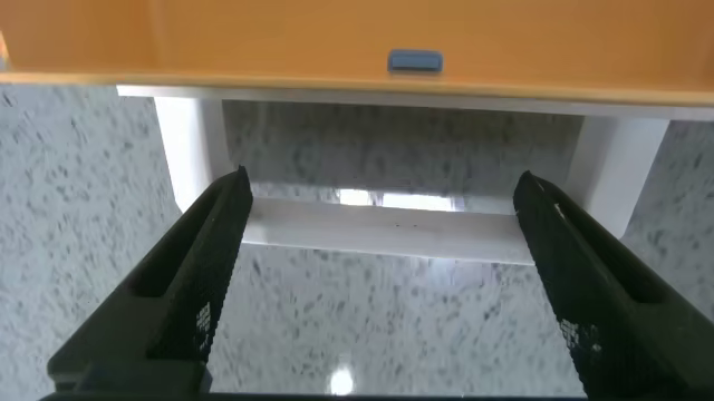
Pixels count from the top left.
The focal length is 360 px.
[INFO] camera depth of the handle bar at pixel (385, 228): 0.129 m.
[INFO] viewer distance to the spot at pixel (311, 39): 0.128 m.
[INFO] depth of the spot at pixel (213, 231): 0.089 m.
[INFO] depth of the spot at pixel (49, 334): 0.213 m.
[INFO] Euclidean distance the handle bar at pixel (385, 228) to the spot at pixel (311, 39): 0.072 m.
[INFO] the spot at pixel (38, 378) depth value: 0.230 m.
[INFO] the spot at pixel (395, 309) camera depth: 0.177 m.
